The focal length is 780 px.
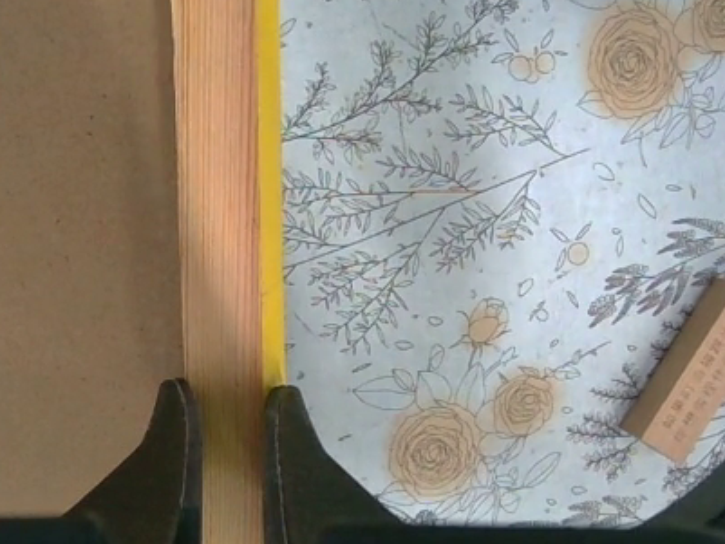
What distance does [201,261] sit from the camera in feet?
0.436

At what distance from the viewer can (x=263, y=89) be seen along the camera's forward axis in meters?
0.129

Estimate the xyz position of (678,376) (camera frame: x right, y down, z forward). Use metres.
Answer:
(0.126, 0.043, 0.332)

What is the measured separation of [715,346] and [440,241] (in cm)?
12.3

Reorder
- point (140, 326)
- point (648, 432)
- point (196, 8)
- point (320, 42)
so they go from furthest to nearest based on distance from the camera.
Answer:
point (648, 432) → point (320, 42) → point (140, 326) → point (196, 8)

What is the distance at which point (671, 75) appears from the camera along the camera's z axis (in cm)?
32.8

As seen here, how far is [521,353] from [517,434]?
34 mm

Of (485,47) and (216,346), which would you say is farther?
(485,47)

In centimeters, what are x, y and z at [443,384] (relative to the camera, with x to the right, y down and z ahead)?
(3.1, 4.5, 31.6)

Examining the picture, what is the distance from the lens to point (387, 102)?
0.293 meters

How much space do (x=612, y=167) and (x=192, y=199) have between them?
0.233 meters

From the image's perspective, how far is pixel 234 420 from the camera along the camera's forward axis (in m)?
0.127

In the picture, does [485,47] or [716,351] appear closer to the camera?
[485,47]

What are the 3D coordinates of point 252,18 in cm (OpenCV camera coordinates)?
(-1.8, -4.1, 12.6)

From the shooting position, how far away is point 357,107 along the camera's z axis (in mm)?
290

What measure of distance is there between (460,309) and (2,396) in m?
0.188

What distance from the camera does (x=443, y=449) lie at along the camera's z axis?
32.0 centimetres

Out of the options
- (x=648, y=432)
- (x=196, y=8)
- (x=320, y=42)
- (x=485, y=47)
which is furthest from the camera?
(x=648, y=432)

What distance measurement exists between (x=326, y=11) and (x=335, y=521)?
23.4 cm

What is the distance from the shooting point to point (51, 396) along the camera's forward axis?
0.562 feet

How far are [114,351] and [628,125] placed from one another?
23.4cm

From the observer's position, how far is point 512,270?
1.043 feet

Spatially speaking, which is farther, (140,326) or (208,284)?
(140,326)
